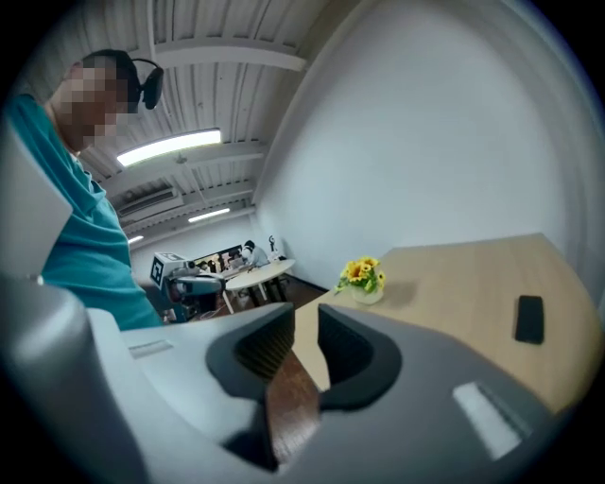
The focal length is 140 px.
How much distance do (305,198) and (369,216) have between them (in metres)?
0.986

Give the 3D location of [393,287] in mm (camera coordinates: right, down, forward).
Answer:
(374, 214, 526)

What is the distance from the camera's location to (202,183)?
9.680 ft

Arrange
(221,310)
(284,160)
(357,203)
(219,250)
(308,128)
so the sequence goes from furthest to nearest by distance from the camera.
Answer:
(219,250)
(221,310)
(284,160)
(308,128)
(357,203)

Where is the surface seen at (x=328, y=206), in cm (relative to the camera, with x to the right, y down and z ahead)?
(26.6, -34.6, 156.8)

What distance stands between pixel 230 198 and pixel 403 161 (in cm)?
484.1

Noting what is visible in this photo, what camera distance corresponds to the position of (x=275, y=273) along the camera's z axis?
1565mm

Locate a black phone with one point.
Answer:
(529,319)

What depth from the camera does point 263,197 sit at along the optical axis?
3.552m

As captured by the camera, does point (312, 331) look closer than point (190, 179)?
Yes

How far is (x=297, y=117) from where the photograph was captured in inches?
57.40

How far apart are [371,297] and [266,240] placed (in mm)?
4379

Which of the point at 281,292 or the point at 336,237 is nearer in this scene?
the point at 336,237

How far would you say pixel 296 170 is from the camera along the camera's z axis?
73.52 inches

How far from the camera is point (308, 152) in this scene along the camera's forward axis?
5.031ft

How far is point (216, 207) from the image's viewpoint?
14.717 feet

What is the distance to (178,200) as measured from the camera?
8.513 feet

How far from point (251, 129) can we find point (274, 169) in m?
0.809
